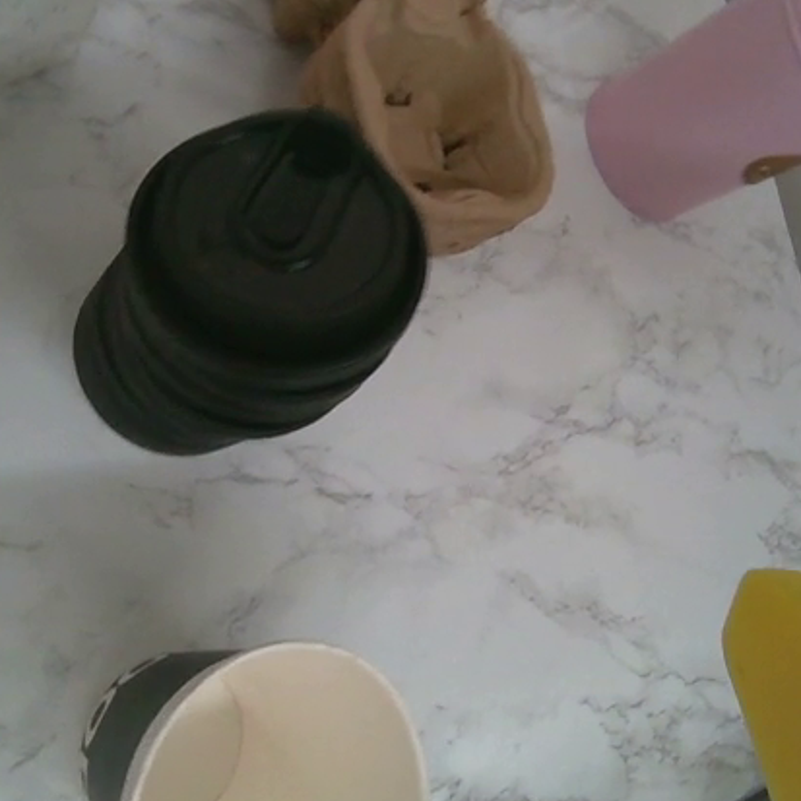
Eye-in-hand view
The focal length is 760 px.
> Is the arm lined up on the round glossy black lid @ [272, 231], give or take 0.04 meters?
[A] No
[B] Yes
B
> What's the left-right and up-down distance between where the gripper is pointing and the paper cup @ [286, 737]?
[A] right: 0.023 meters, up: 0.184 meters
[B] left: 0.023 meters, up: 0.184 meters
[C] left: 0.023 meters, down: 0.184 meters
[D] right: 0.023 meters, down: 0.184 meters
C
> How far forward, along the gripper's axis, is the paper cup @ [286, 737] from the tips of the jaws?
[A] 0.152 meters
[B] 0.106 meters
B
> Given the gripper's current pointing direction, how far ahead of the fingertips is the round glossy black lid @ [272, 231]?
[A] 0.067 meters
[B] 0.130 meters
B
